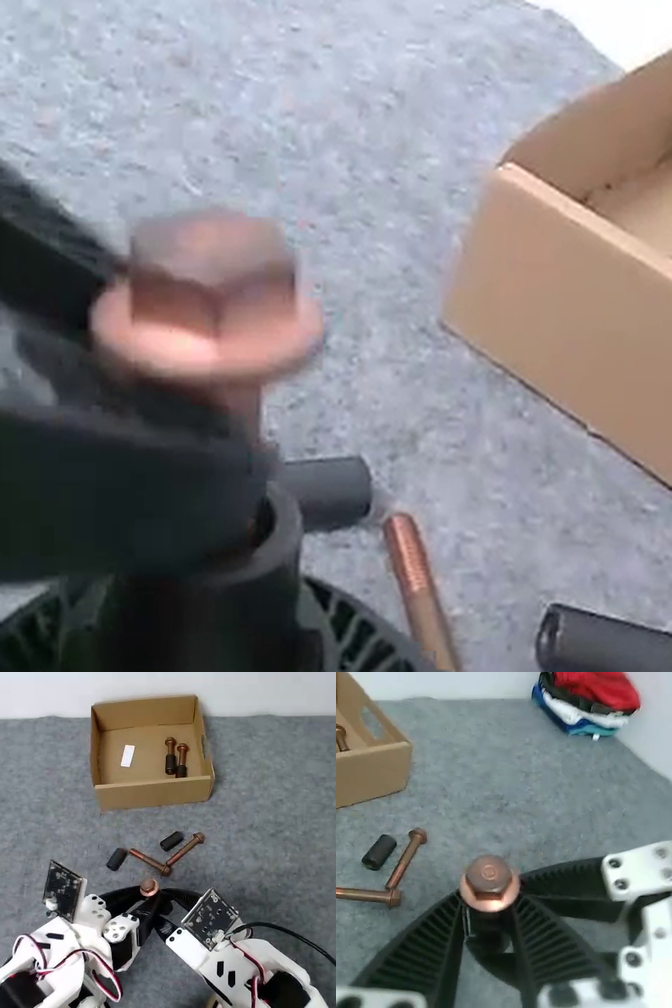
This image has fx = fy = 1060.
Q1. How far apart are pixel 52,161 and the copper bolt at 208,307 in real space, point to point?
(A) 1.5 inches
(B) 12.9 inches
(C) 3.0 inches
(D) 6.3 inches
A1. (B)

Q2. Tell me the distance from the viewpoint to pixel 81,522.
(A) 3.1 inches
(B) 0.9 inches
(C) 0.5 inches
(D) 1.6 inches
A2. (A)

Q3. What's the depth of pixel 6,4 in this frame?
(A) 38.9 inches
(B) 18.5 inches
A3. (B)

Q4. Distance between pixel 99,667 and the black sleeve at 199,642 please
(A) 0.9 inches
(B) 0.5 inches
A4. (B)

Q5. I want to know how far pixel 6,4 is from pixel 371,663.
(A) 36.7 inches
(B) 174.3 inches
(C) 16.8 inches
(D) 80.0 inches
A5. (C)

